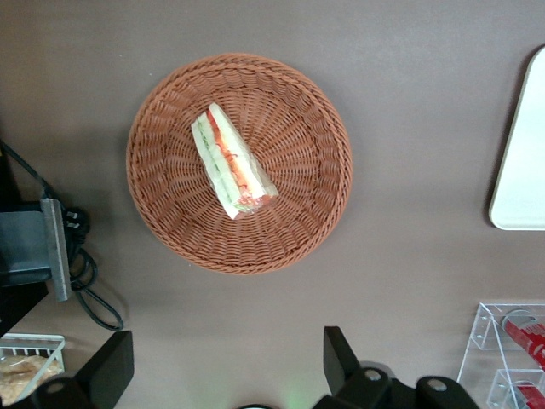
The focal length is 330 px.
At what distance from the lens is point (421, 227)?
20.45 inches

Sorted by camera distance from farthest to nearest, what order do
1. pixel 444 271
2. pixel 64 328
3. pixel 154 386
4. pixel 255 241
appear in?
pixel 154 386, pixel 64 328, pixel 444 271, pixel 255 241

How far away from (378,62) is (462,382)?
0.605m

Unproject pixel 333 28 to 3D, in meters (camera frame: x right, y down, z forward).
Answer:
(0.075, -0.232, 0.422)

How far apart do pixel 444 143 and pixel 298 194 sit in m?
0.223

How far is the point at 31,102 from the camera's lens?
44.9 centimetres

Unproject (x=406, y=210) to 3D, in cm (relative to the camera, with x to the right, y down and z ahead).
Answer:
(20.4, 0.2, 50.9)

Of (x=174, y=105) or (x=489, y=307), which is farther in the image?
(x=489, y=307)

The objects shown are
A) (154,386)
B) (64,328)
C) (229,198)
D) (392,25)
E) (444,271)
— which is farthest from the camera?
(154,386)

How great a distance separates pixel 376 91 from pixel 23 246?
0.526 meters

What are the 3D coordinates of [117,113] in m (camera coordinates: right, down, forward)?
(-0.217, -0.132, 0.456)

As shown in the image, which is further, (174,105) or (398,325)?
(398,325)

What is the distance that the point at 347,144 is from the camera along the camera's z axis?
418 millimetres

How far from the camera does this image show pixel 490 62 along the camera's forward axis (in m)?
0.437

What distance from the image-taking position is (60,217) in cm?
43.5

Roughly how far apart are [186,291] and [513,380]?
0.634 m

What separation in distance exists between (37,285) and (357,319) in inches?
20.97

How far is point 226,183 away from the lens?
37.6 centimetres

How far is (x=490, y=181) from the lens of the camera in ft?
1.622

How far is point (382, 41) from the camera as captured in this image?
16.85 inches

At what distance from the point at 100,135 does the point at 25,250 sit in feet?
0.612

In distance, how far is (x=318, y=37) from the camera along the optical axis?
1.395ft

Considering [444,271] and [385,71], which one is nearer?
[385,71]
